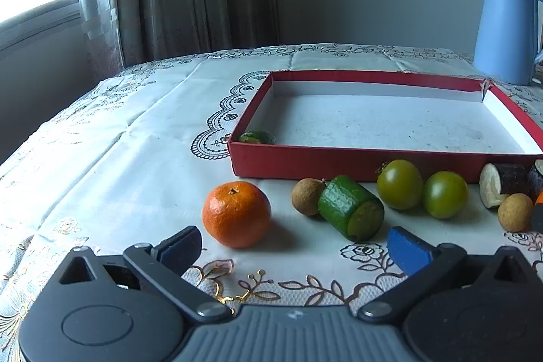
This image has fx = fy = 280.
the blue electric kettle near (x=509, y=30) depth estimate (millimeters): 408
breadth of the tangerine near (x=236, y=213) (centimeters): 4.3
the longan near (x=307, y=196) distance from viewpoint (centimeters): 18.6
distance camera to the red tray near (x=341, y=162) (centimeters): 21.1
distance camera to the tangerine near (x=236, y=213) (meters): 0.159
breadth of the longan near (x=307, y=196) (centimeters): 1.9
